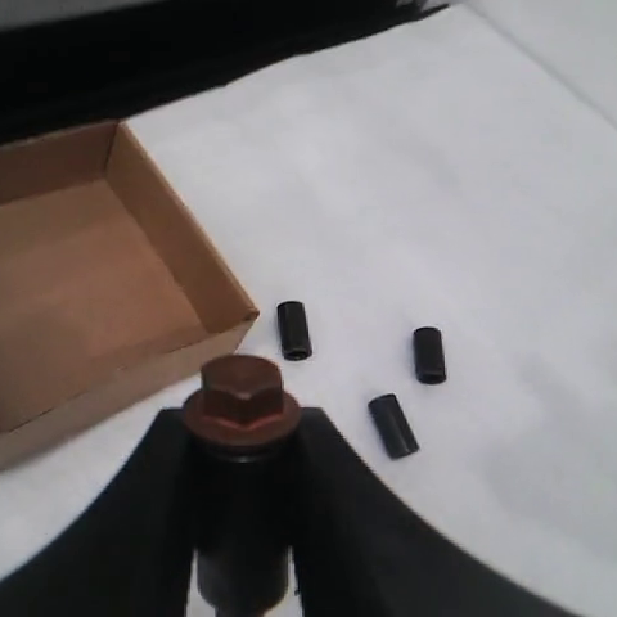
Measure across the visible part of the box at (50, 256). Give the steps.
Physical size ≈ 17.1 cm
Endpoints: (0, 150), (123, 407)
Apparent size = √((123 − 0)² + (407 − 150)²) = 285 px
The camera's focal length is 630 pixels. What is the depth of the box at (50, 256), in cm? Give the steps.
Depth = focal length × physical size / apparent size = 630 × 17.1 / 285 = 37.8 cm
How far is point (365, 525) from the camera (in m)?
0.08
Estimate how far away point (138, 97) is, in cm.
52.8
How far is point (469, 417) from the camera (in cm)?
42.9
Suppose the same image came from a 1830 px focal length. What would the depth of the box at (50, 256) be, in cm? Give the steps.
Depth = focal length × physical size / apparent size = 1830 × 17.1 / 285 = 109.8 cm
